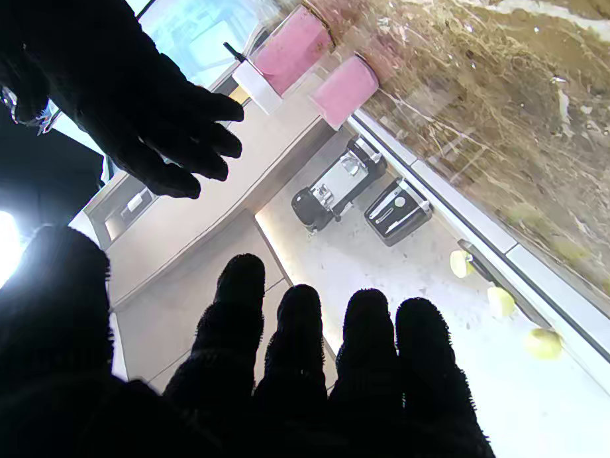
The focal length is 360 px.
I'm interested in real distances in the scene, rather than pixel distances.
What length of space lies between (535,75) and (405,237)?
504 mm

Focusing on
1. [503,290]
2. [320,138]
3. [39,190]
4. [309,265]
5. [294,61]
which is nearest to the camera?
[294,61]

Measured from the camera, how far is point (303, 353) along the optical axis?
0.390 feet

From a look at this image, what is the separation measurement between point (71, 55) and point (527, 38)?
26.7 cm

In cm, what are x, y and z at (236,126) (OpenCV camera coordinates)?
(-20.0, -29.3, 102.8)

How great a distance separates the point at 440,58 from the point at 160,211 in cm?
90.9

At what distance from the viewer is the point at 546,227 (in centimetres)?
39.9

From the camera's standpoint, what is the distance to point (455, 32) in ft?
0.816

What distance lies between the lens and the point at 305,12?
1.577 ft

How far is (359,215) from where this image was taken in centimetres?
78.8

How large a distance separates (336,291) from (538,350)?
34.0 cm

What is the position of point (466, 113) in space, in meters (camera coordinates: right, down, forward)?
(0.140, -0.101, 0.333)

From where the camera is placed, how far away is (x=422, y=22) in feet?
0.883

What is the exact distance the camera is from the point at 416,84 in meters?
0.365

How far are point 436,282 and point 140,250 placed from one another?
0.777 metres

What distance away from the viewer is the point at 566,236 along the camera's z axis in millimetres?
374

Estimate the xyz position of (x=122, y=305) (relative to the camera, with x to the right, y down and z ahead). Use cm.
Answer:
(-51.3, 21.6, 96.7)

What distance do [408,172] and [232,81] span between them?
636 mm

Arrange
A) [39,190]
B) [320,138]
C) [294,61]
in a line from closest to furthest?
[294,61] → [320,138] → [39,190]

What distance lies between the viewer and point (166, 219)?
39.55 inches

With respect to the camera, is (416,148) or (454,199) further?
(454,199)

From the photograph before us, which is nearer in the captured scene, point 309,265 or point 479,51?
point 479,51

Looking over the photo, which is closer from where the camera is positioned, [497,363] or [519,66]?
[519,66]
